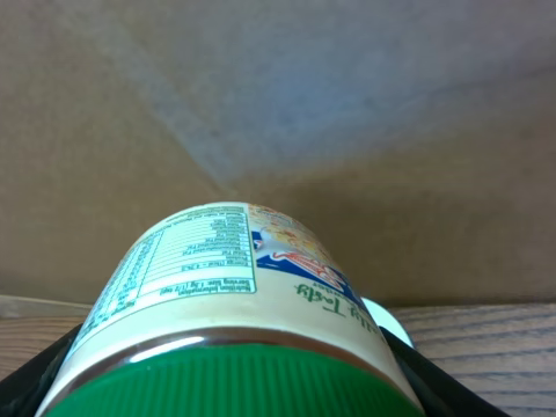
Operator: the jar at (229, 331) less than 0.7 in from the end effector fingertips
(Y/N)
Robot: N
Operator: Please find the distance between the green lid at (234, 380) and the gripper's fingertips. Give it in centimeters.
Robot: It measures 4.3 cm.
